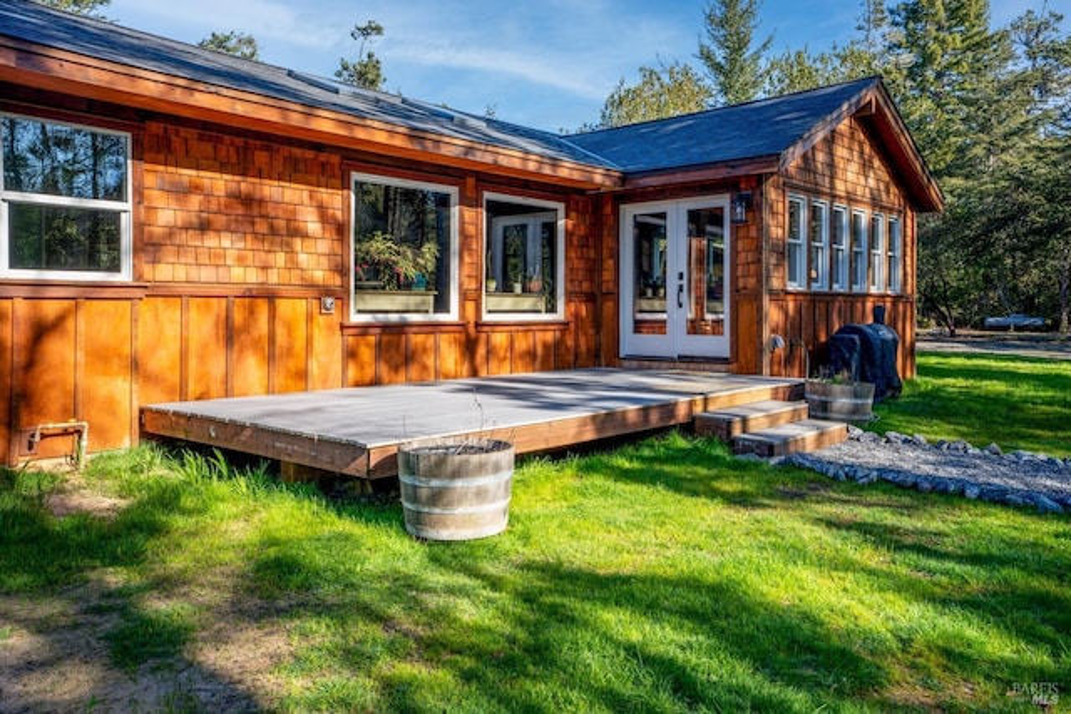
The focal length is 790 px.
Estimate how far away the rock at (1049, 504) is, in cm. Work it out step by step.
Edges: (1031, 499), (1068, 509)
Real size ≈ 21.5 cm
Apparent size = √((1068 - 1031)² + (509 - 499)²) = 38 px
Depth = focal length × real size / apparent size = 790 × 21.5 / 38 = 447.0 cm
